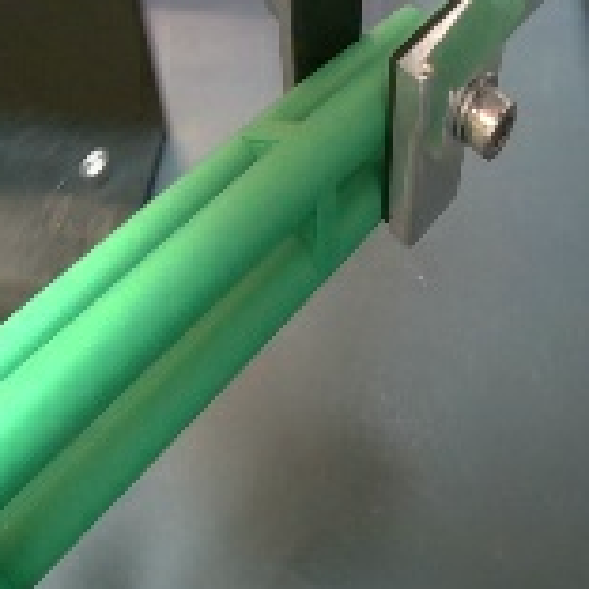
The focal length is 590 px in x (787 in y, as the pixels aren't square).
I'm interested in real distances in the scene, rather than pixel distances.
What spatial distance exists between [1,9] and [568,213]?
0.801 ft

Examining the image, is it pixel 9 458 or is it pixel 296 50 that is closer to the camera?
pixel 9 458

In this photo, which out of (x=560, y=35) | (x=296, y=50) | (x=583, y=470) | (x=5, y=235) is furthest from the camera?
(x=560, y=35)

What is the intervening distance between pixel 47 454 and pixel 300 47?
0.085 meters

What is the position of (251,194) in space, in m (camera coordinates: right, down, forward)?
(-0.008, -0.014, 0.113)

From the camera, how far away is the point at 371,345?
0.226 m

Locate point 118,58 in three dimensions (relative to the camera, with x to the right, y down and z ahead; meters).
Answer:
(-0.072, -0.074, 0.248)

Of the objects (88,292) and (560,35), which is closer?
(88,292)

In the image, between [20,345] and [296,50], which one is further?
[296,50]

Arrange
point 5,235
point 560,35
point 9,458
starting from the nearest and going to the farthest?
1. point 9,458
2. point 5,235
3. point 560,35

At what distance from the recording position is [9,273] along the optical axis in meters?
0.237

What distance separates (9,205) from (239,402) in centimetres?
11.9

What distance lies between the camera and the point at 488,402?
0.213 metres

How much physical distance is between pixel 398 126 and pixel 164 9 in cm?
23.2

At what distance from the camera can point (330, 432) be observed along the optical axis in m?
0.211

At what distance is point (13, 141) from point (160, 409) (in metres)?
0.194

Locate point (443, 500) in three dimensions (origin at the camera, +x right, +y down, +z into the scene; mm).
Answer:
(51, 53, 199)

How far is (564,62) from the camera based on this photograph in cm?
29.1

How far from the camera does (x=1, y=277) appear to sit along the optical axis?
0.236 meters

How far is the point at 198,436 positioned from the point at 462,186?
0.139 m

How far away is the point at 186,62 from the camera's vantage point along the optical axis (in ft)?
0.981

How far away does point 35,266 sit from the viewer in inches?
9.39

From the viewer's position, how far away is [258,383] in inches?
8.70
